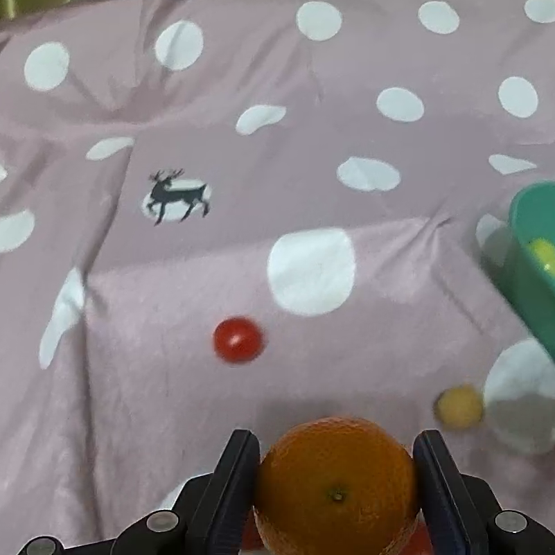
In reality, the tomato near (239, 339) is 0.031 m wide.
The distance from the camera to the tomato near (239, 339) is 0.253 m.
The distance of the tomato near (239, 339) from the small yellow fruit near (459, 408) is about 0.135 m.
